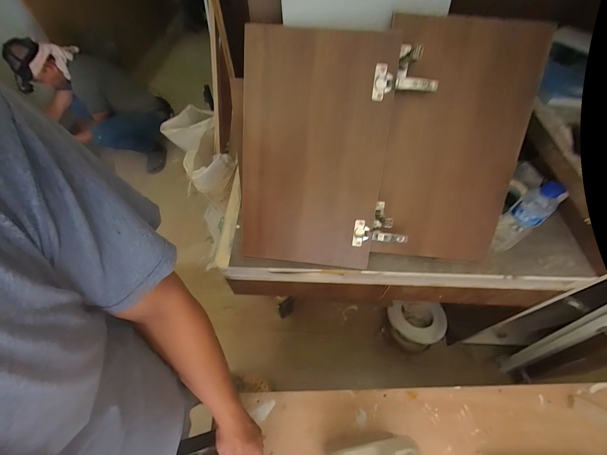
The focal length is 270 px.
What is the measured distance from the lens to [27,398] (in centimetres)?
17.3

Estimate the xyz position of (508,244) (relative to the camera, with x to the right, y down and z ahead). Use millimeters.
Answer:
(494, 41, 651)

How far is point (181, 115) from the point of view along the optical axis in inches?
47.57

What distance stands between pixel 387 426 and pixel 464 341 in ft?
2.564

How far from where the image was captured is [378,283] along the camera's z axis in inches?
28.14

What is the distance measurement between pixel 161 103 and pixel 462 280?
7.231 feet

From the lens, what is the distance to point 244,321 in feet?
4.604

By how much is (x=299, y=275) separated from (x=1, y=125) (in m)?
0.606

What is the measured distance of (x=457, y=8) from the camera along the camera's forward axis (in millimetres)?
605

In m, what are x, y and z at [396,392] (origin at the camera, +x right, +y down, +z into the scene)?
(0.253, 0.450, 0.737)

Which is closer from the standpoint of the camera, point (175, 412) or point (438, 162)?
point (175, 412)

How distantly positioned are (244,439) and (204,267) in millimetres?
1215

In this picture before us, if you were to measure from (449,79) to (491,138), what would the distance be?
0.579ft

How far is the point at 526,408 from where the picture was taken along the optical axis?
2.360 feet

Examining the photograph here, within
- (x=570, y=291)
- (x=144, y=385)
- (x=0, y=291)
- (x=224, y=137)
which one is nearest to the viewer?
(x=0, y=291)

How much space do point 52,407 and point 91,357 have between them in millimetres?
42

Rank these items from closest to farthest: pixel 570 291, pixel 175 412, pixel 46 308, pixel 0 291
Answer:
pixel 0 291, pixel 46 308, pixel 175 412, pixel 570 291

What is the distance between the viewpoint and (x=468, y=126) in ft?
1.921

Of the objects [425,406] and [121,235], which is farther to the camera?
[425,406]

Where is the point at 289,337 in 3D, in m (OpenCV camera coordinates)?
(-0.072, 0.554, 1.364)

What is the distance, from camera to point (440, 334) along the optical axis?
1.272m

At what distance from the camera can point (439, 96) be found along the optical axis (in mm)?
544

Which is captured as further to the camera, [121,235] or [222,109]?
[222,109]
